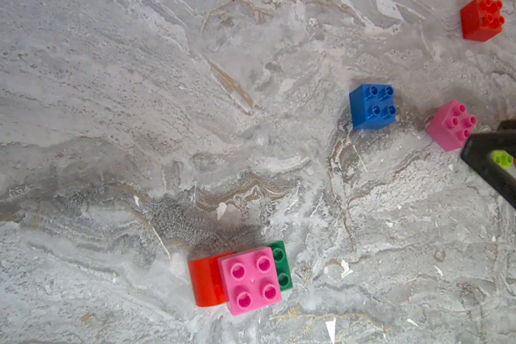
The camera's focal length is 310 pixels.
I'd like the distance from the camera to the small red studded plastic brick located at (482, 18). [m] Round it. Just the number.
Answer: 0.31
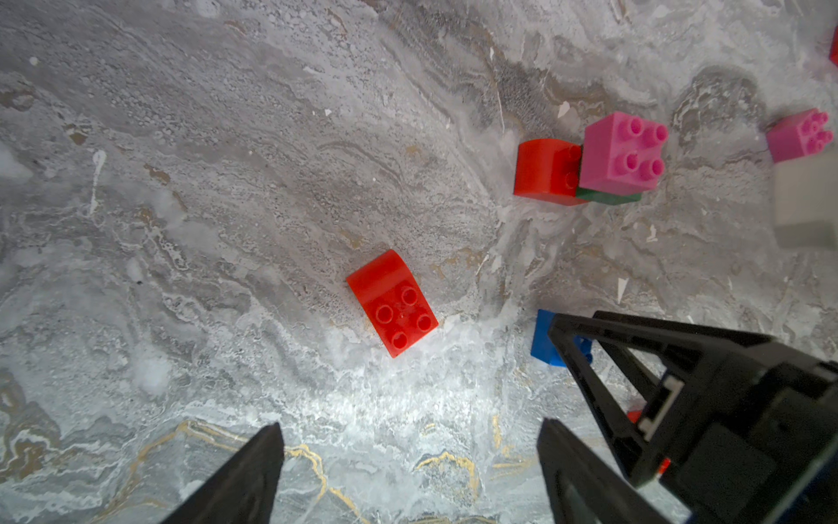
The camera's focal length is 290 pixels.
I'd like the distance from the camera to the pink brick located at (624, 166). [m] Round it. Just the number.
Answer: 0.14
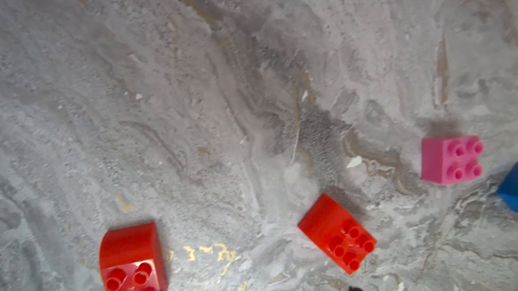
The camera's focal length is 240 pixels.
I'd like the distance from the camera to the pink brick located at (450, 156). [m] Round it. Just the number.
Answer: 0.17
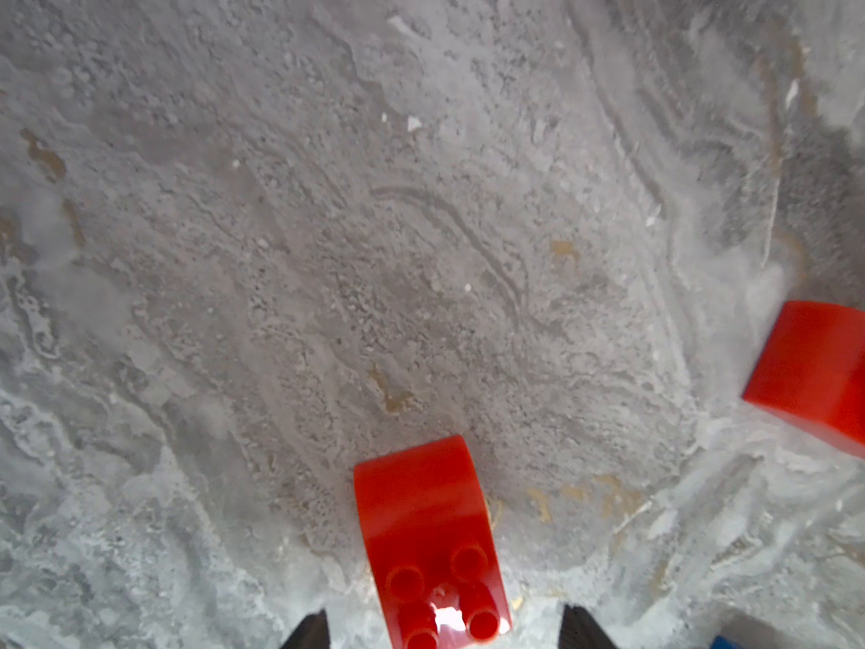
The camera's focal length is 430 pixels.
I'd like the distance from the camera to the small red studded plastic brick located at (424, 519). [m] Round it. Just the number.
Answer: 0.10
